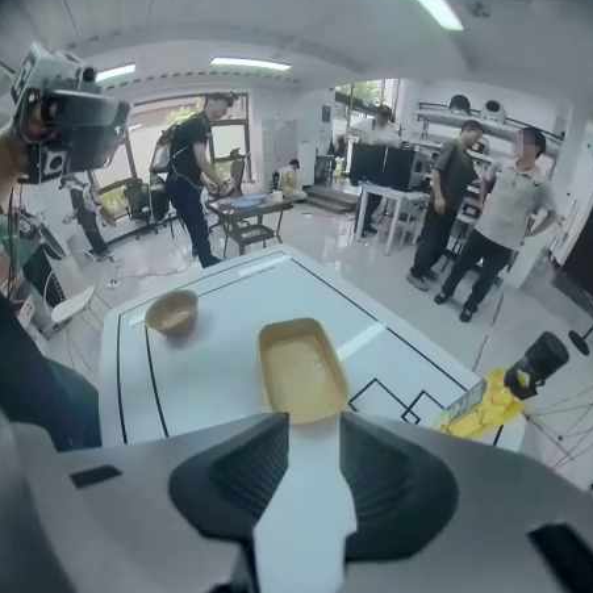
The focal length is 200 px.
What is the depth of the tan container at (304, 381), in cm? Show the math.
Real span ≈ 16.9 cm
Edge pixels: (288, 321), (313, 422)
Span in the image = √((313 - 288)² + (422 - 321)²) = 104 px
Depth = focal length · real span / span in the image = 200 · 16.9 / 104 = 32.5 cm
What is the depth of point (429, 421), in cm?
25.5
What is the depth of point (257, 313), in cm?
41.2
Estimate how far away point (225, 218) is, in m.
1.42
